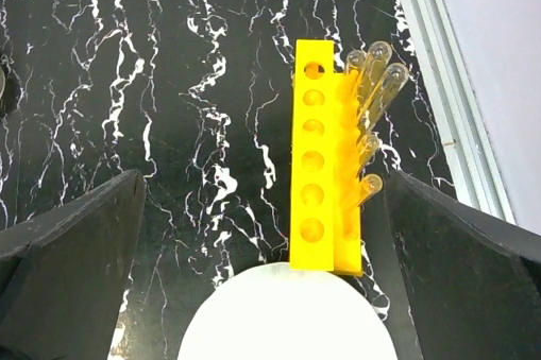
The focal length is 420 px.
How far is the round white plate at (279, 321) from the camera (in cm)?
40.2
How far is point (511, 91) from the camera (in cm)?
46.2
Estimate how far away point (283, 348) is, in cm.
40.6
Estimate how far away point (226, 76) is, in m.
0.529
